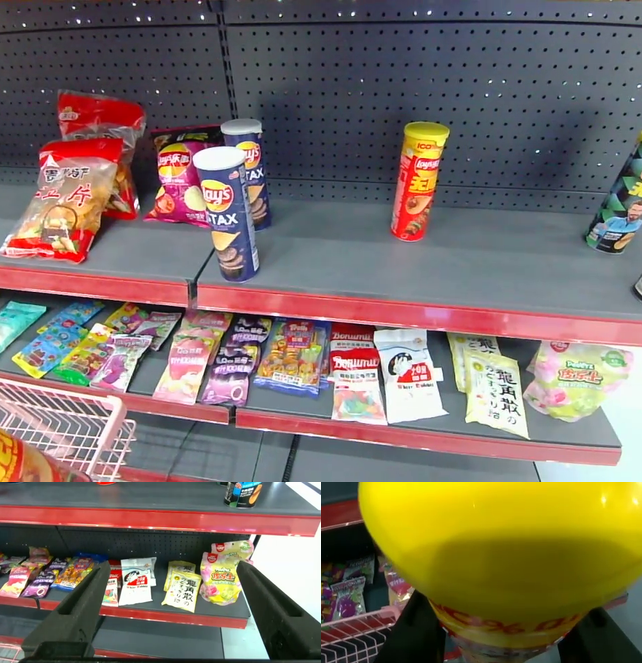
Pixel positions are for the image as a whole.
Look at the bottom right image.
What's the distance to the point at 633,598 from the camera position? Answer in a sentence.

The camera is separated from the point at 633,598 by 130.5 cm.

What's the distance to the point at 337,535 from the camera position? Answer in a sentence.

The camera is separated from the point at 337,535 by 76.0 cm.

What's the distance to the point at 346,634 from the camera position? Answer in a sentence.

The camera is separated from the point at 346,634 by 51.5 cm.

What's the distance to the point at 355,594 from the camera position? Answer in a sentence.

The camera is separated from the point at 355,594 by 71.3 cm.

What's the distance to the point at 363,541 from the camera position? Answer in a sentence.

The camera is separated from the point at 363,541 by 81.7 cm.

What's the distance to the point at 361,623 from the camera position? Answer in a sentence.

The camera is separated from the point at 361,623 by 48.5 cm.

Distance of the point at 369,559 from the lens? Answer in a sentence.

The range from the camera to the point at 369,559 is 81.8 cm.

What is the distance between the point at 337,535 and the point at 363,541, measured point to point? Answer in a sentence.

The point at 363,541 lies at a distance from the point at 337,535 of about 8.3 cm.

